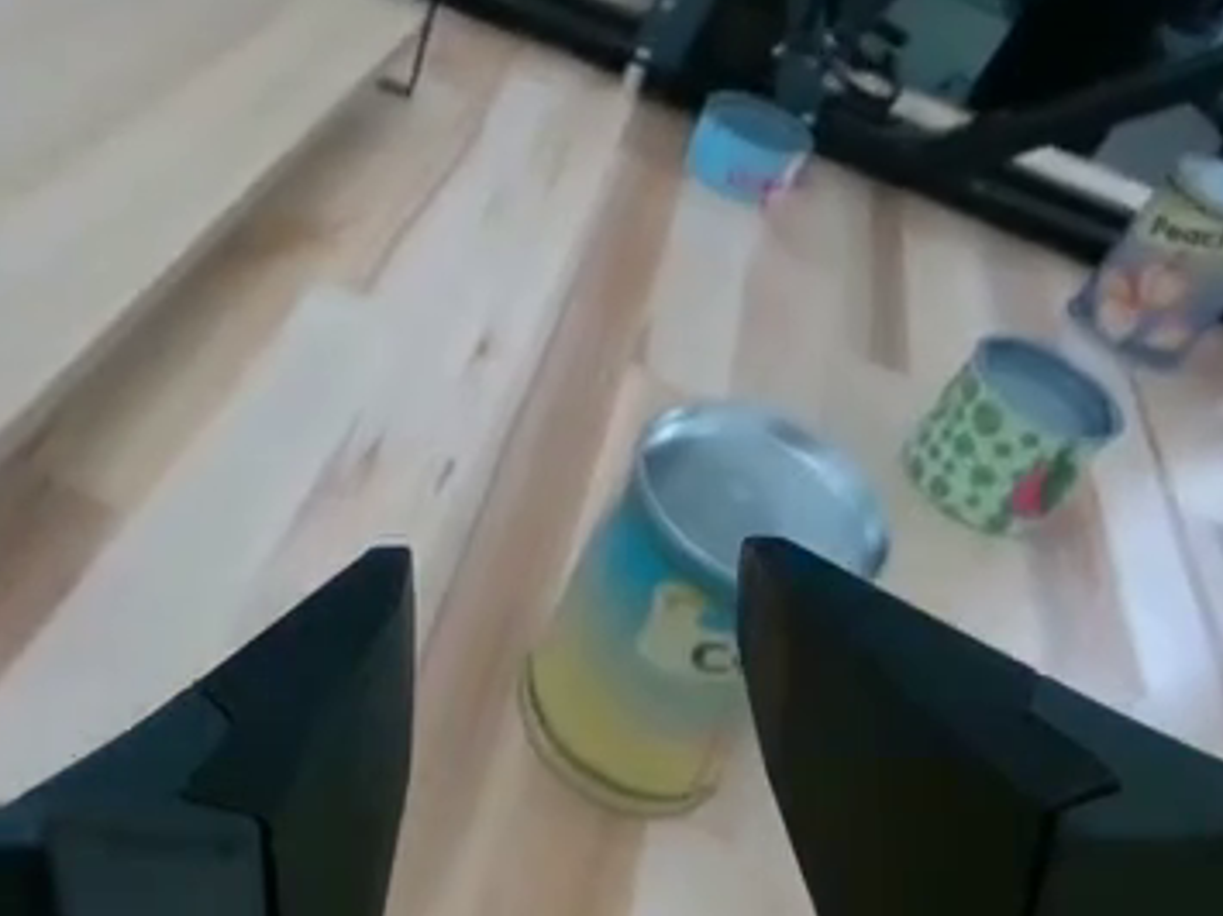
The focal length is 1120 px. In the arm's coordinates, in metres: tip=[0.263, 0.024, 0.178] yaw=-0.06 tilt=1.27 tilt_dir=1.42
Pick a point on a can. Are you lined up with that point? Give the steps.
Can: pixel (704, 611)
Where the gripper would land if lowered straight down: below the image
Offset right in the image ≈ 0.077 m
Offset up in the image ≈ 0.102 m
Image right, in the arm's axes = (cos(yaw), sin(yaw)) = (cos(-0.06), sin(-0.06)) = (0.998, -0.060)
Image up, in the arm's axes = (-sin(yaw), cos(yaw)) = (0.060, 0.998)
Move = offset right × image right + offset up × image up = 0.077 × (0.998, -0.060) + 0.102 × (0.060, 0.998) = (0.083, 0.097) m
Goal = tip + move = (0.263, 0.024) + (0.083, 0.097) = (0.346, 0.121) m
Length of the move = √(0.083² + 0.097²) = 0.128 m
Lined up (within 0.02 m)? 0.128 ≥ 0.02, so no
